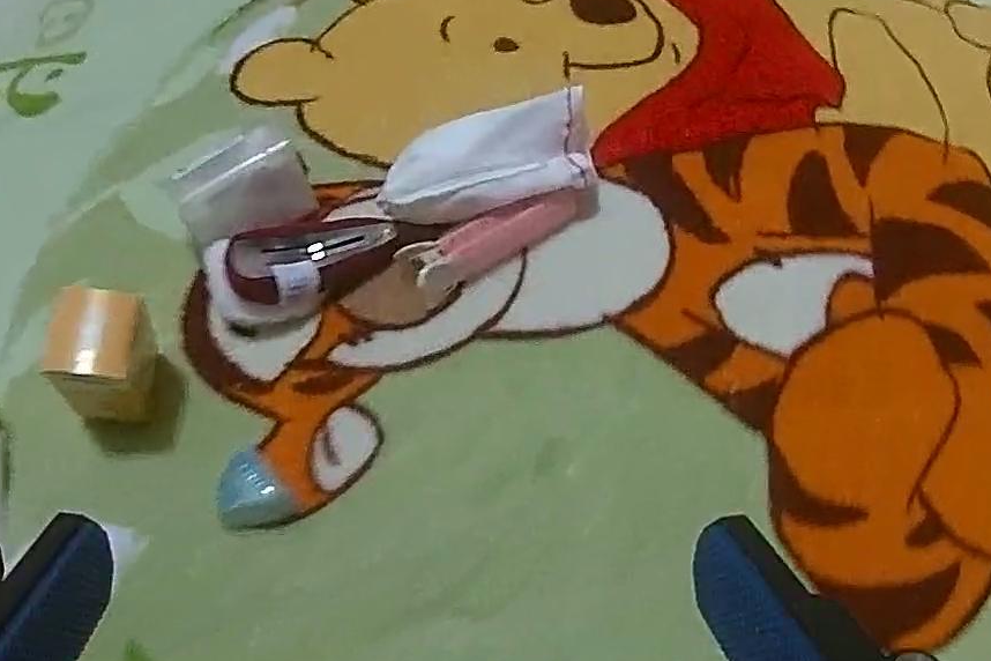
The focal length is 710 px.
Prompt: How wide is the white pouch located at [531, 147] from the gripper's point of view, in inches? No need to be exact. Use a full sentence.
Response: Measured across, the white pouch located at [531, 147] comes to 2 inches.

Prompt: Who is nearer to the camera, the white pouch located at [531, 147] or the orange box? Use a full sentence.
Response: Looking at the white pouch located at [531, 147] and the orange box, what sits nearer the lens is the orange box.

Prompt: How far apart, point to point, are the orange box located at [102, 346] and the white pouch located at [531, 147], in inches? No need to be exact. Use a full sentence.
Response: Between the orange box located at [102, 346] and the white pouch located at [531, 147], the distance is 10 inches.

